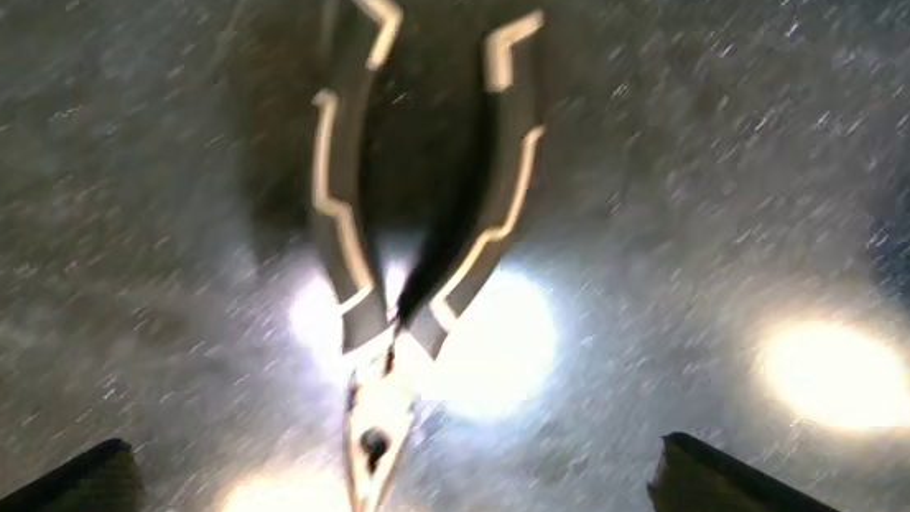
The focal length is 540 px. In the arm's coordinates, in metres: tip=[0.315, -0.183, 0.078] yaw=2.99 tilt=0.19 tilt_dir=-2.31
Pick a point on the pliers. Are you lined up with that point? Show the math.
Pliers: at (392, 341)
Going straight down, the gripper lands at: (376, 345)
Error right in the image ≈ 0.005 m
Error up in the image ≈ -0.001 m
Image right, in the arm's axes = (cos(yaw), sin(yaw)) = (cos(2.99), sin(2.99)) = (-0.989, 0.151)
Image up, in the arm's axes = (-sin(yaw), cos(yaw)) = (-0.151, -0.989)
Move = error right × image right + error up × image up = 0.005 × (-0.989, 0.151) + (-0.001) × (-0.151, -0.989) = (-0.005, 0.002) m
Goal = tip + move = (0.315, -0.183) + (-0.005, 0.002) = (0.310, -0.181) m
Length of the move = √((-0.005)² + 0.002²) = 0.005 m
Lined up (within 0.02 m)? 0.005 < 0.02, so yes
